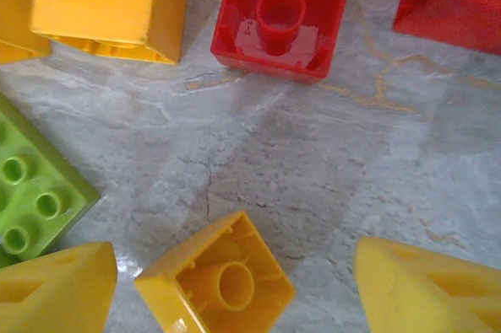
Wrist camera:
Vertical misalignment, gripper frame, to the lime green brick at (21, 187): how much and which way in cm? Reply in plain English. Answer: Estimate: 0.8 cm up.
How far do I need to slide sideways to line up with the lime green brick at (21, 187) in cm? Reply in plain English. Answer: 7.1 cm to the left.
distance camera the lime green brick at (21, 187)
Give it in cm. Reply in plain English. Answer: Around 10.9 cm.
